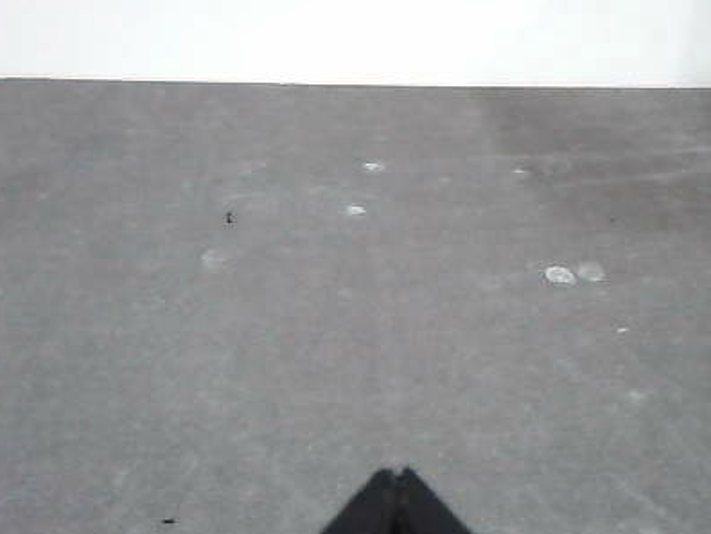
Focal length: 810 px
For this image, determine the depth of the point at (643,471). Use a full sentence. Answer: The range from the camera to the point at (643,471) is 0.300 meters.
What's the range from the camera to the point at (677,247)? Use a full sentence. Answer: The distance between the lens and the point at (677,247) is 0.464 meters.
Report the depth value at the point at (162,462). Use a full sentence. Answer: Relative to the camera, the point at (162,462) sits at a depth of 0.301 meters.
Which of the point at (377,308) or the point at (458,45) is the shorter distance from the camera? Use a full sentence. Answer: Of the point at (377,308) and the point at (458,45), the camera is closer to the point at (377,308).
Can you tell how much farther the camera is from the point at (60,63) than from the point at (153,473)? Use a full sentence. Answer: Depth-wise, the point at (60,63) exceeds the point at (153,473) by 0.411 meters.
Between the point at (377,308) and the point at (60,63), how far is it? Use a full sentence. Answer: As the crow flies, the point at (60,63) to the point at (377,308) is 0.440 meters.
Checking: how far is the point at (677,247) from the point at (458,45)? Use a full sentence. Answer: The segment joining the point at (677,247) and the point at (458,45) has a length of 0.324 meters.
